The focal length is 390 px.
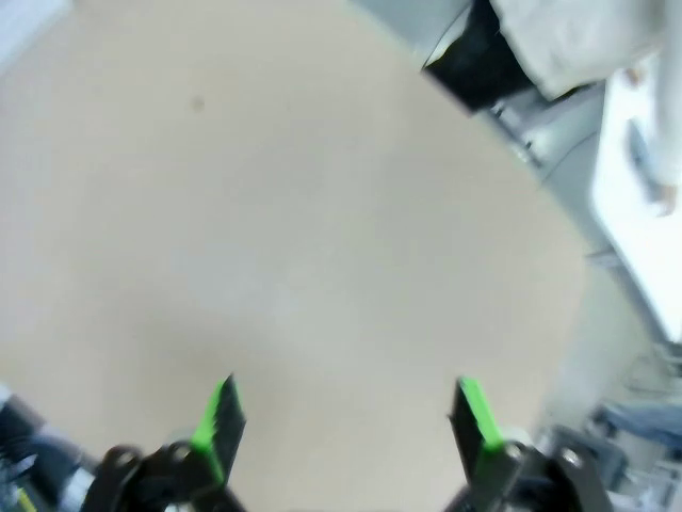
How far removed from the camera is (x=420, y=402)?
1.354 feet

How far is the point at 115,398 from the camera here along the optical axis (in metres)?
0.298

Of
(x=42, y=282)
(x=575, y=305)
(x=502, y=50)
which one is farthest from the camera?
(x=502, y=50)

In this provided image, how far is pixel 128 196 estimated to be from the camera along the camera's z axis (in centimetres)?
32.0

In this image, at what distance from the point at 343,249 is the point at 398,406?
0.181 m

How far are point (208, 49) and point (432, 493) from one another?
1.892 feet

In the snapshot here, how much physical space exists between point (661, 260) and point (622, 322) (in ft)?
3.598

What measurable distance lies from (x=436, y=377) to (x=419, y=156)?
259 mm

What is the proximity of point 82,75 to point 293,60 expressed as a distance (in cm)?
23.9

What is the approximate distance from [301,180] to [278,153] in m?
0.037

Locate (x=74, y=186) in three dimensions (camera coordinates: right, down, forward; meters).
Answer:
(-0.255, -0.079, 0.300)

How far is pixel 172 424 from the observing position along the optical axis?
1.033 ft

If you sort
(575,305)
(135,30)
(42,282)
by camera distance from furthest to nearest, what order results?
(575,305)
(135,30)
(42,282)

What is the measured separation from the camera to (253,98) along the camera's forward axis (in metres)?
0.374

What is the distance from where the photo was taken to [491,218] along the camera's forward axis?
47.7 cm

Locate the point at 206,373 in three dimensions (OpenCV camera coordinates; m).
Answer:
(-0.125, 0.096, 0.333)

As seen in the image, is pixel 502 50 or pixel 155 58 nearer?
pixel 155 58

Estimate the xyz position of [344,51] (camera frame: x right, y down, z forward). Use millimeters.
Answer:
(3, -264, 420)

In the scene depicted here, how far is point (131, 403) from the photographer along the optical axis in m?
0.303

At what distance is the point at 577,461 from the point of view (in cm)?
7.9

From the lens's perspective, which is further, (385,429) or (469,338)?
(469,338)

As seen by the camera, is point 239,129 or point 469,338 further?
point 469,338

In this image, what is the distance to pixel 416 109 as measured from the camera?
44.9cm
